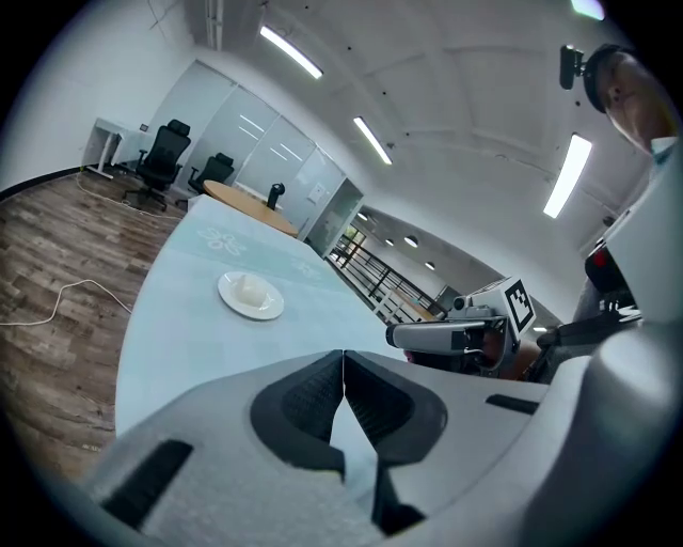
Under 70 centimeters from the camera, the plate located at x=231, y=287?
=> Yes.
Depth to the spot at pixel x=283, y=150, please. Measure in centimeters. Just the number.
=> 274.9
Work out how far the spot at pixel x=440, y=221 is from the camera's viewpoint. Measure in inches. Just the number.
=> 121.3
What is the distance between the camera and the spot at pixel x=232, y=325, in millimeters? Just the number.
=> 226
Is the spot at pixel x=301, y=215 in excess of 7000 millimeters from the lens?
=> No.
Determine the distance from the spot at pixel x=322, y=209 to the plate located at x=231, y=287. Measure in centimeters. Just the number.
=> 402.4
